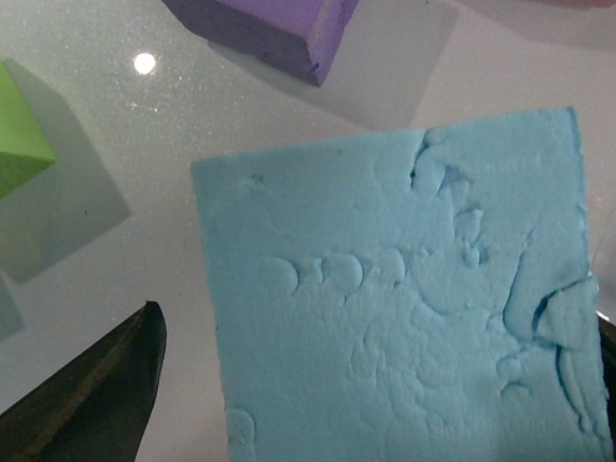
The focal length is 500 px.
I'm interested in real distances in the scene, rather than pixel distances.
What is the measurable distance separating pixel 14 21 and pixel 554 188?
0.764 ft

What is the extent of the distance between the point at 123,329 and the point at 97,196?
0.139 m

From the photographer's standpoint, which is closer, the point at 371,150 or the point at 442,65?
the point at 371,150

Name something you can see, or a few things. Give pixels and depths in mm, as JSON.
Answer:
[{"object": "blue block", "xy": [415, 323], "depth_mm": 76}]

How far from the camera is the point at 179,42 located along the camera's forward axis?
0.209 metres

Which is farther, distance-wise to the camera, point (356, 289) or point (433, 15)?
point (433, 15)

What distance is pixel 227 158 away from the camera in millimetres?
78

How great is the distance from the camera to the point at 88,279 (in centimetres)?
21.3

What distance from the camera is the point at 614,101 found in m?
0.192

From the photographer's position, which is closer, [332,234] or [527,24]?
[332,234]

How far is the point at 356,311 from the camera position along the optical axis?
0.253 ft

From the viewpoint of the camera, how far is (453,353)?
0.076 m

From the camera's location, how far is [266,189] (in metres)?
0.078

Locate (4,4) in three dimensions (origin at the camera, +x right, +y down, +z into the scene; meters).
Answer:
(-0.133, -0.099, 0.215)

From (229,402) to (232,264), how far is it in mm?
21

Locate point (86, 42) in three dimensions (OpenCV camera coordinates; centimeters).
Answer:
(-9.6, -8.1, 21.2)

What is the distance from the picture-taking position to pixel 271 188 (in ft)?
0.256

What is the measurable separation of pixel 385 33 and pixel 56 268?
0.559 feet
